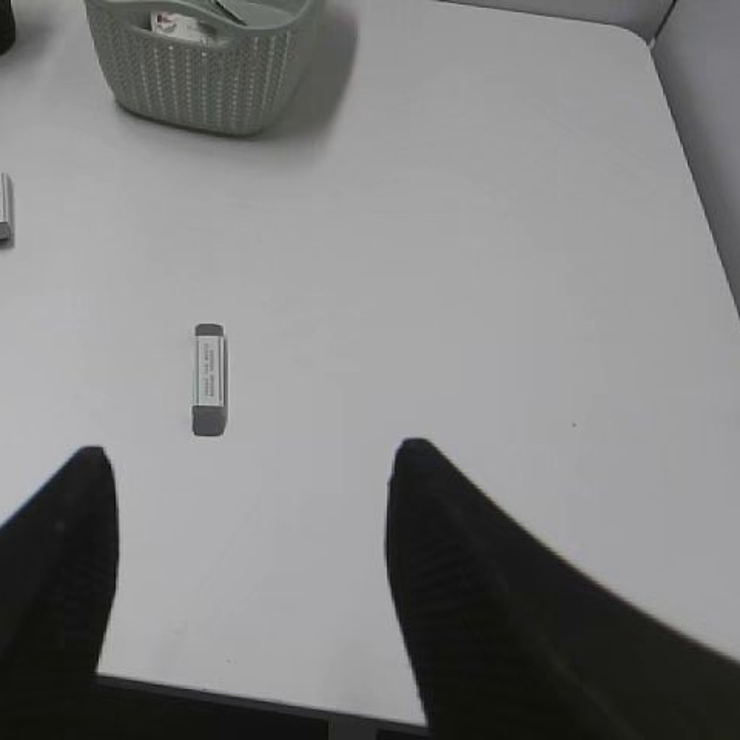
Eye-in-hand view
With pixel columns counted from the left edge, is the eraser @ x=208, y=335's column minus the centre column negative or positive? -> negative
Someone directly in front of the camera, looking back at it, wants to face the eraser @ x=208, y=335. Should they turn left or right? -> right
